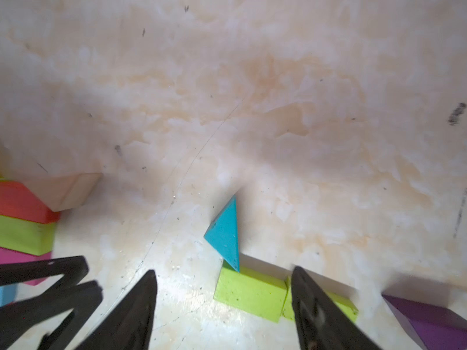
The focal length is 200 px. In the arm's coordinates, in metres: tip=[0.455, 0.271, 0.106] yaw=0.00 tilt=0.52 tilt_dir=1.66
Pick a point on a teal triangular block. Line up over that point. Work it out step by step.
Teal triangular block: pixel (227, 236)
Where the gripper would land: (225, 243)
Offset right in the image ≈ 0.002 m
Offset up in the image ≈ 0.005 m
Image right, in the arm's axes = (cos(yaw), sin(yaw)) = (cos(0.00), sin(0.00)) = (1.000, 0.000)
Image up, in the arm's axes = (-sin(yaw), cos(yaw)) = (0.000, 1.000)
Move = offset right * image right + offset up * image up = 0.002 * (1.000, 0.000) + 0.005 * (0.000, 1.000) = (0.002, 0.005) m
Target = tip + move = (0.455, 0.271) + (0.002, 0.005) = (0.457, 0.276) m
Distance to move = sqrt(0.002^2 + 0.005^2) = 0.005 m
Lined up to begin with (within 0.02 m)? 0.005 < 0.02, so yes
